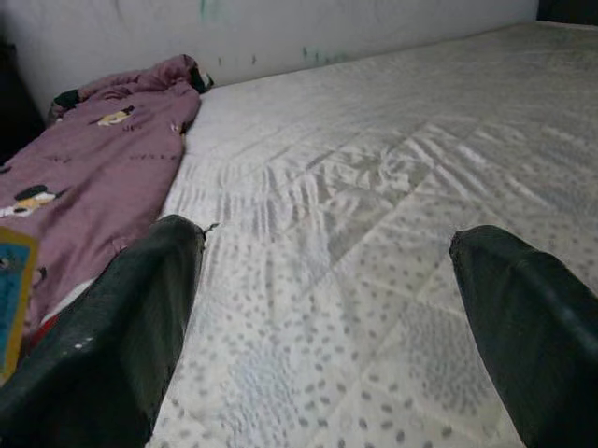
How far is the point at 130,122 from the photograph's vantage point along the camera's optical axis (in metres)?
1.03

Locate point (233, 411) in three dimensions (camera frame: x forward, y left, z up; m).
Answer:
(0.303, 0.053, -0.152)

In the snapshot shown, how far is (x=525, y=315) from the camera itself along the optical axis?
0.07 m

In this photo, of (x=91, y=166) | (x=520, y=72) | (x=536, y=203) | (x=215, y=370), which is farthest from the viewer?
(x=520, y=72)

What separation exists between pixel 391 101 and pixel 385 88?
0.403 feet

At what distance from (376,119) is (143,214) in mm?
507

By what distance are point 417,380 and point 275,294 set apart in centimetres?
16.8

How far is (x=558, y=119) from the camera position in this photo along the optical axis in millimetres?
664

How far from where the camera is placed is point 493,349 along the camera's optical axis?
8.5cm

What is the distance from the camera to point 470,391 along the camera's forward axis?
284mm

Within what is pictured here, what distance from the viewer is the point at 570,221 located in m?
0.42

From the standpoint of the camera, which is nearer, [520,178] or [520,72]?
[520,178]

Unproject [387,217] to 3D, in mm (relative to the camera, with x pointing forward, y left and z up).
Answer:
(497, -114, 5)

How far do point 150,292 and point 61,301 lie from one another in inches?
16.64

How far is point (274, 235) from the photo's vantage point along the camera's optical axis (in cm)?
50.3

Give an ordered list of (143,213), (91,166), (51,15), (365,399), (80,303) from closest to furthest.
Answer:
(80,303)
(365,399)
(143,213)
(91,166)
(51,15)

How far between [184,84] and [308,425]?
120.3 centimetres

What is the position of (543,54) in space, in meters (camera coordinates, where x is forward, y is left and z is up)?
(1.034, -0.662, 0.452)

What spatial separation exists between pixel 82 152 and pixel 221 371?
2.550 ft

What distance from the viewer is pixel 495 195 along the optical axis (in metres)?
0.49

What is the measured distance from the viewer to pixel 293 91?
3.717ft

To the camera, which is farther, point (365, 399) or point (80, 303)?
point (365, 399)

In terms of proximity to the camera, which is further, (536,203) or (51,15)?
(51,15)
